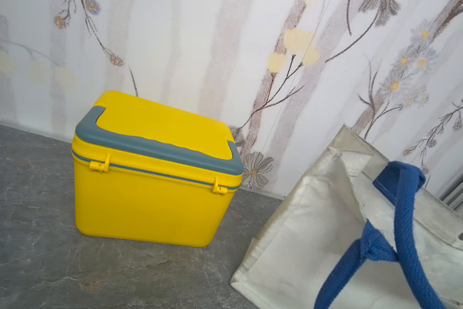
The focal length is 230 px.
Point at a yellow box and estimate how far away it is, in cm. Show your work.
Position in the image: (158, 164)
Endpoints: (74, 160), (241, 178)
Size in pixels = sqrt((241 - 74)^2 + (178 - 160)^2) = 168 px
True size ≈ 20.4 cm
Distance from the camera = focal length * true size / size in pixels = 230 * 20.4 / 168 = 27.9 cm
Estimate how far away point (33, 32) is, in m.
0.40
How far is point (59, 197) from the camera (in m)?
0.32
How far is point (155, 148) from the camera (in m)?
0.27
